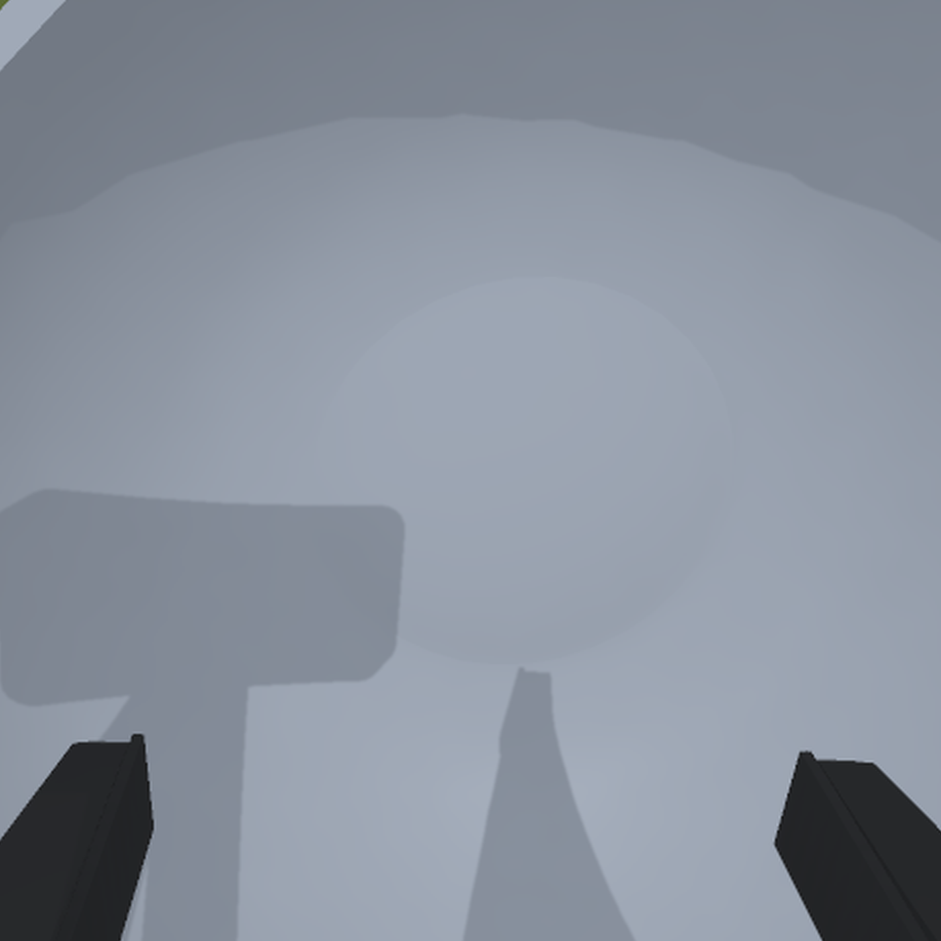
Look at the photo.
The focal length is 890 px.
To center on the surface at (659, 70), the arm must translate right.
The forward offset of the bowl located at (427, 447) from the gripper's fingertips along the gripper's axis is 7.9 cm.
The surface at (659, 70) lies ahead of the gripper tips, along the gripper axis, by 6.4 cm.
In the gripper's frame, the bowl located at (427, 447) sits relative to its pointing line, up or down, at 0.3 cm up.
For the arm to point straight at the surface at (659, 70), its up/down shift in the gripper's own frame is 6.5 cm up.
